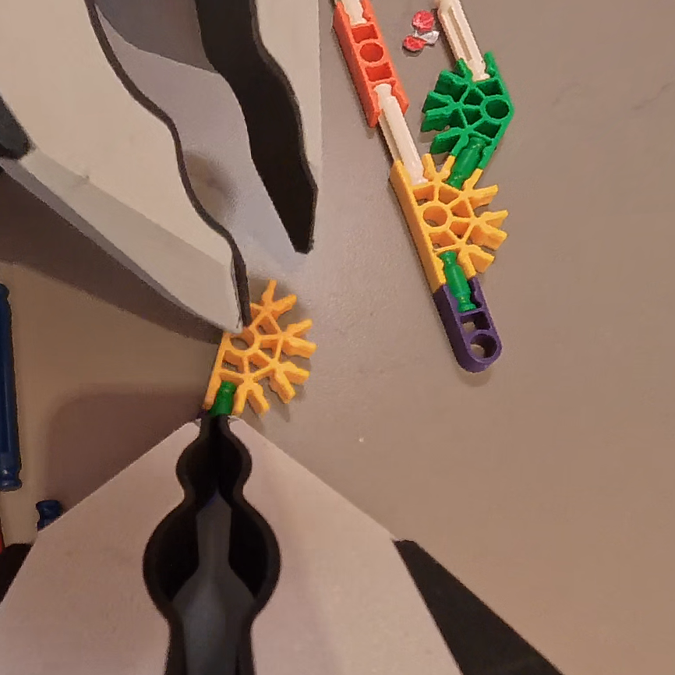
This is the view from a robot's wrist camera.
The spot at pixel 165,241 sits 12 cm from the camera.
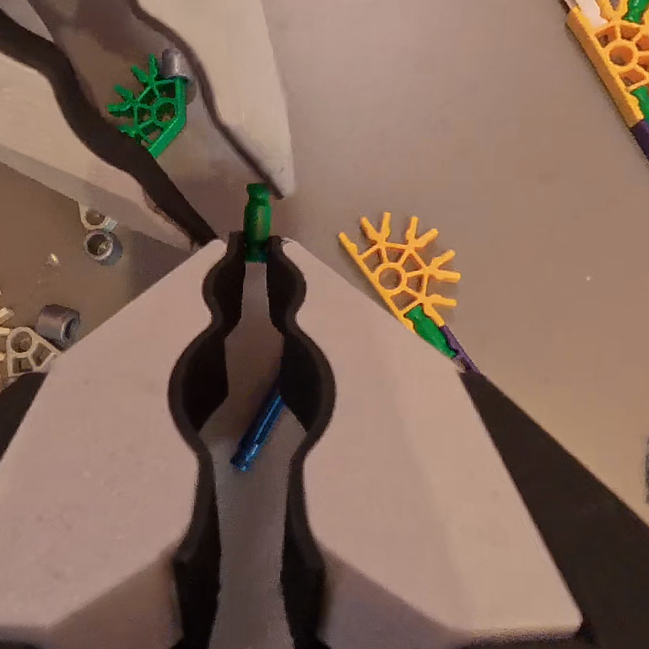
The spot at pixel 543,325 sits 20 cm from the camera.
